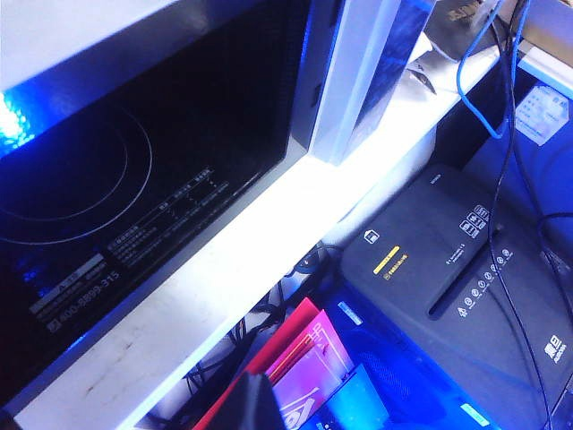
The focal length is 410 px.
The z-distance from the camera to the surface at column 448, row 78 is 22 inches.
The camera depth at the surface at column 458, row 107 is 28 inches.
Seen from the camera, the surface at column 218, row 304 lies at a depth of 14 inches.
Looking through the camera, the surface at column 20, row 275 is about 12 inches away.
In this image, the depth of the surface at column 279, row 332 is roughly 22 inches.
